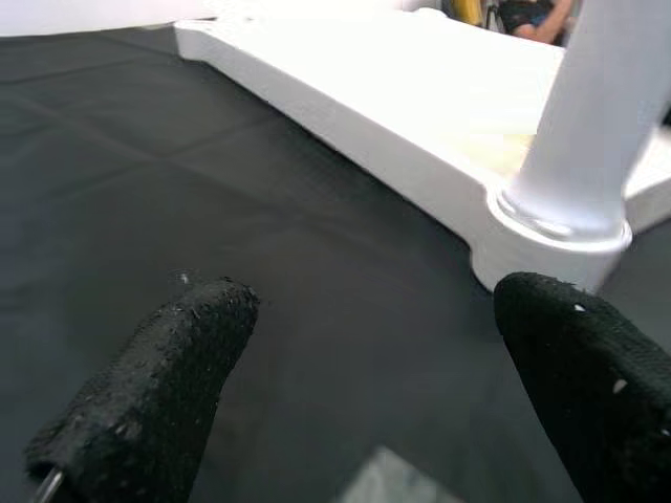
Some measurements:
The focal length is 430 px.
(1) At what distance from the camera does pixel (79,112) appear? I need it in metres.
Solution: 0.383 meters
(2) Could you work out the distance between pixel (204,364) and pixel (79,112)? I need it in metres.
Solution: 0.400 meters
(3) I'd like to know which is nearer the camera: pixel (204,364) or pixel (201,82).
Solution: pixel (204,364)
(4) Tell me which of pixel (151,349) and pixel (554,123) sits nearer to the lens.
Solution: pixel (151,349)
